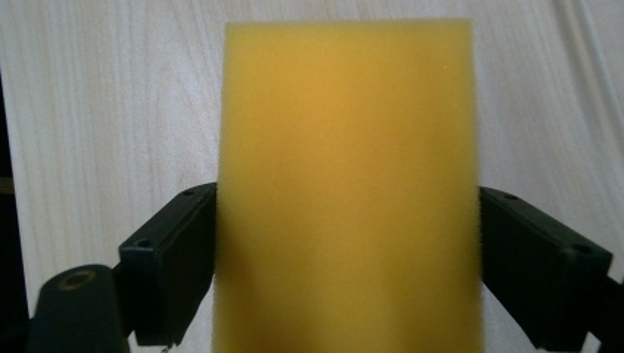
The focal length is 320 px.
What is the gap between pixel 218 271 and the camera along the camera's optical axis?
0.257 feet

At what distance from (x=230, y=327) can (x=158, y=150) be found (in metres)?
0.077

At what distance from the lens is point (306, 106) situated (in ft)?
0.247

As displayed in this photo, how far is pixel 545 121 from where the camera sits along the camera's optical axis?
11.7 cm

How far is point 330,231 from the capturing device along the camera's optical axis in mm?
72

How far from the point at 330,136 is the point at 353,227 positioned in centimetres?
2.2

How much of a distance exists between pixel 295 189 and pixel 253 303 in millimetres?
28

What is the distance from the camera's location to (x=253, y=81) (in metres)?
0.078

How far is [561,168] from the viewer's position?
11.5 cm

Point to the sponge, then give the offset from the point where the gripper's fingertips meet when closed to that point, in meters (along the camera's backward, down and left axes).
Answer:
(346, 169), offset (0.039, -0.008, 0.001)

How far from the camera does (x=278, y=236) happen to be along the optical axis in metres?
0.073

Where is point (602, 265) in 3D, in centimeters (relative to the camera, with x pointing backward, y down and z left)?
(-5.6, 1.6, -5.1)

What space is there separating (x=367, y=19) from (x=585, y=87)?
84mm

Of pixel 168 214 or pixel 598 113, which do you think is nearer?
pixel 168 214

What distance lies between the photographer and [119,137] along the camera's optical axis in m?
0.125

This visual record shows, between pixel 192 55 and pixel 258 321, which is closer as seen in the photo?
pixel 258 321

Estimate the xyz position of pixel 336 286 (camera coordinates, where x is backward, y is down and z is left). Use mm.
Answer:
(-71, 25, -6)
